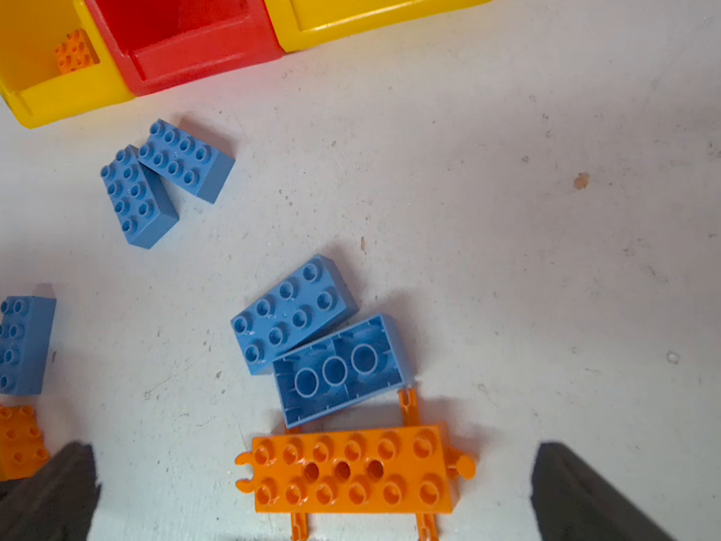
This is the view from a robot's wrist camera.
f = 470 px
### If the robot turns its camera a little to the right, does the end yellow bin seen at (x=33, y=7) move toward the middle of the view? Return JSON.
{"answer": "no"}

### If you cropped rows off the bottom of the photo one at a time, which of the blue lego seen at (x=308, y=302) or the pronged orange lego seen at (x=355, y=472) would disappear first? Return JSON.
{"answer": "the pronged orange lego"}

